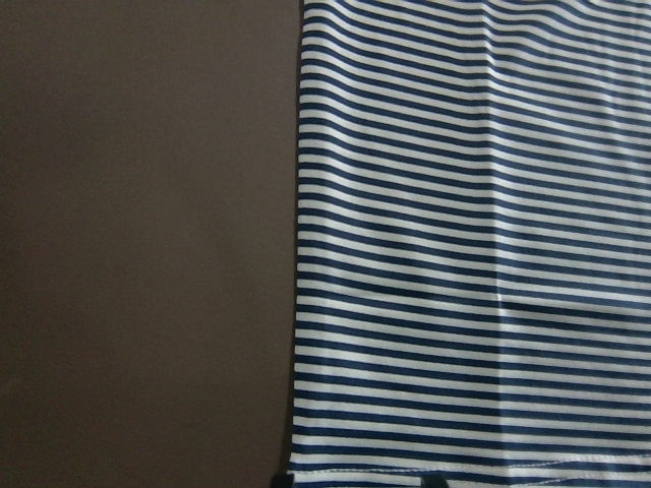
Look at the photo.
Operator: What is the depth value of point (472,167)?
Robot: 21.6 cm
Operator: What is the depth value of point (363,425)?
Robot: 18.5 cm
Operator: What is the depth value of point (593,473)?
Robot: 19.9 cm
Operator: What is the depth value of point (18,358)?
Robot: 16.7 cm
Operator: What is the depth value of point (536,248)?
Robot: 21.4 cm
Operator: What is the depth value of point (398,414)?
Robot: 18.8 cm
